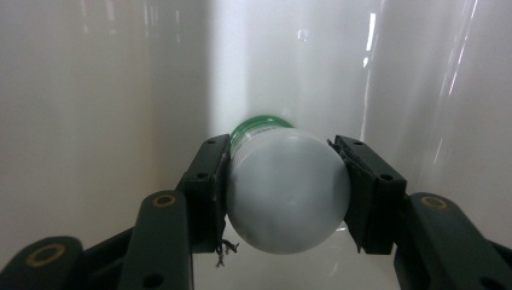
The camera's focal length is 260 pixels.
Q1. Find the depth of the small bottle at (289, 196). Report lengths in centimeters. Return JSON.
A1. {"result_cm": 8.3}

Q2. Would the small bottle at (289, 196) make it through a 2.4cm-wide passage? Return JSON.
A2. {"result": false}

